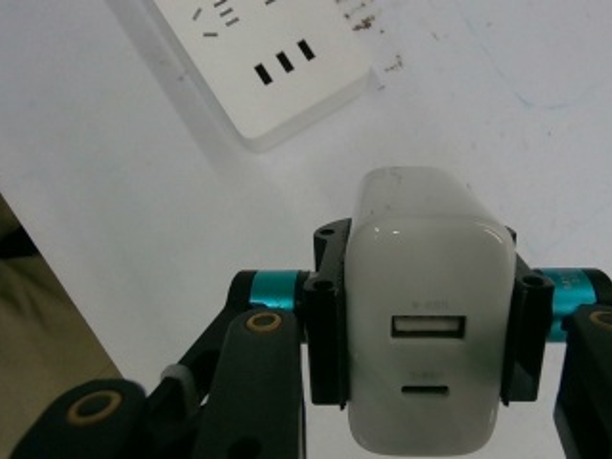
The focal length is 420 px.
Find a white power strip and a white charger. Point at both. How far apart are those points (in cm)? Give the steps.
White power strip: pixel (278, 56), depth ≈ 23.2 cm
White charger: pixel (431, 259), depth ≈ 7.4 cm
Offset across the image ≈ 11.9 cm
Depth offset = 23.2 - 7.4 = 15.8 cm
Straight-line distance = √(offset across the image² + depth offset²) = √(11.9² + 15.8²) = 19.8 cm
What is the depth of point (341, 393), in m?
0.084
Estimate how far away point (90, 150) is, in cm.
24.4
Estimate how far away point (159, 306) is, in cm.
24.4
